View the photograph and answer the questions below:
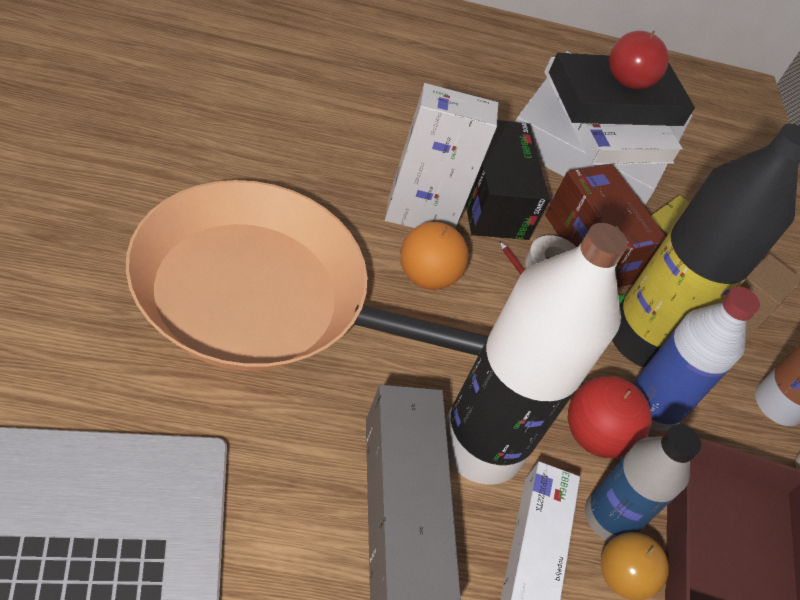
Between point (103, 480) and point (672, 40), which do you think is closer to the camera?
point (103, 480)

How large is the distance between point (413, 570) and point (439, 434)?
13.1 centimetres

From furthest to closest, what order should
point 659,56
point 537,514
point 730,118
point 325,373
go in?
point 730,118
point 659,56
point 325,373
point 537,514

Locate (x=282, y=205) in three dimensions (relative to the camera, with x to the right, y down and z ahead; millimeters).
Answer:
(-129, -103, 989)

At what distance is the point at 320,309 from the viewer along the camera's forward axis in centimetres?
94.7

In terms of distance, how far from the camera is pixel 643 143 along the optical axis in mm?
1129

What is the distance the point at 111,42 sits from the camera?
3.717 feet

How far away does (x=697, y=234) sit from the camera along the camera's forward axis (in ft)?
2.843

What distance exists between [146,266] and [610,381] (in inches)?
18.78

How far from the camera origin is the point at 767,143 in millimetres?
1322

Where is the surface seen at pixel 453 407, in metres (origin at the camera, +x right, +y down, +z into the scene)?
(0.051, 0.102, 0.854)

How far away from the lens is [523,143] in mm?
1082

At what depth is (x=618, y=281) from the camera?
3.468 feet

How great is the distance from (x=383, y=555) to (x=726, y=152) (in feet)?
2.748

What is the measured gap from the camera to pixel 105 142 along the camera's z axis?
1028 mm

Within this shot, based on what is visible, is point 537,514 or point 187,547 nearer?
point 187,547

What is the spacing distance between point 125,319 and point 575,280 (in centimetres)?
45.8

